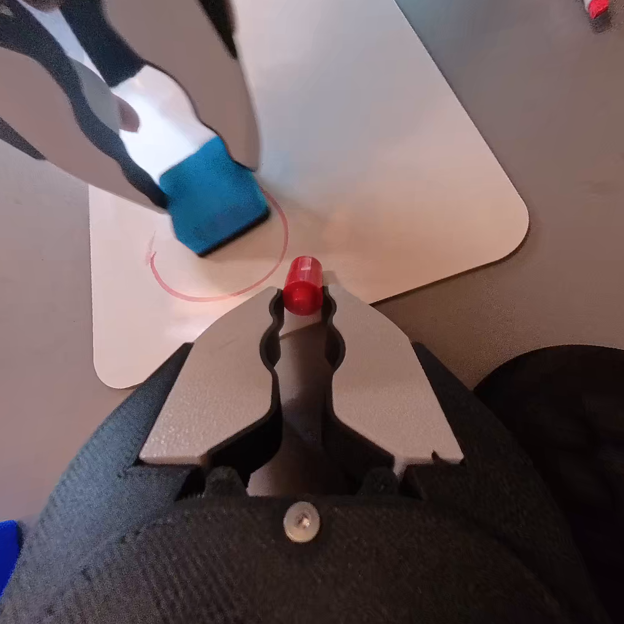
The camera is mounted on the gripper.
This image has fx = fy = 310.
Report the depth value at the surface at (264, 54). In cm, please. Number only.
20.7

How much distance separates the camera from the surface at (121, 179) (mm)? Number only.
137

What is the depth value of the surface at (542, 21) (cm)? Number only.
16.5

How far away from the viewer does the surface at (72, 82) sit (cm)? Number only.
11.0

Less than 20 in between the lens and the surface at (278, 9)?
yes

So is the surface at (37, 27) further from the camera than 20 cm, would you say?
no

